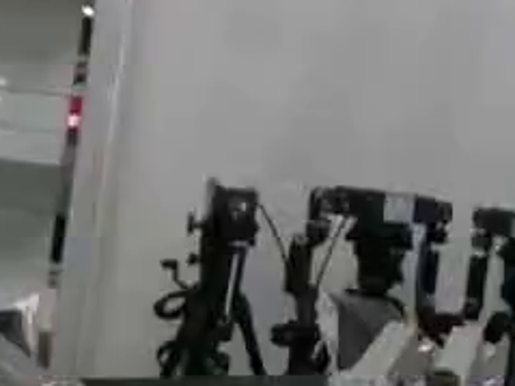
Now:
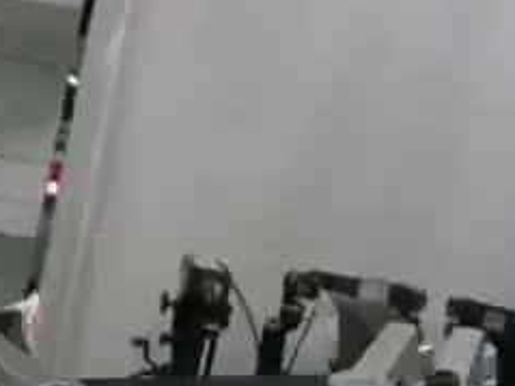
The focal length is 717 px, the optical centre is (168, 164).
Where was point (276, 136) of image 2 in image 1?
[296, 55]
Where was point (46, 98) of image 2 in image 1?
[61, 27]
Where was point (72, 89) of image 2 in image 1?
[88, 20]
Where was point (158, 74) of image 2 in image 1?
out of view
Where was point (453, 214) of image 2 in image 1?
[478, 124]
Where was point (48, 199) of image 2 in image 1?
[71, 131]
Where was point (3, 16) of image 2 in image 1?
out of view
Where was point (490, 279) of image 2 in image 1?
out of view
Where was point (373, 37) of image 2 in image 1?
out of view
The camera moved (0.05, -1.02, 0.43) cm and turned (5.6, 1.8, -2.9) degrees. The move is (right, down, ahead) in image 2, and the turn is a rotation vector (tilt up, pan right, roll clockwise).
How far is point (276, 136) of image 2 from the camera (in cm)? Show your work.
In image 1: (296, 55)
Lens distortion: small
With the camera's turn undone = (296, 55) rotated by (-5.6, -1.8, 2.9) degrees = (275, 132)
Shift in y = 132 - 136 = -4 px, too small to triangulate
Depth: about 160.7 cm
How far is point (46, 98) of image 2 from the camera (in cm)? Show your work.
In image 1: (61, 27)
Lens distortion: small
With the camera's turn undone = (61, 27) rotated by (-5.6, -1.8, 2.9) degrees = (45, 92)
Shift in y = 92 - 98 = -6 px, too small to triangulate
Depth: about 141.3 cm
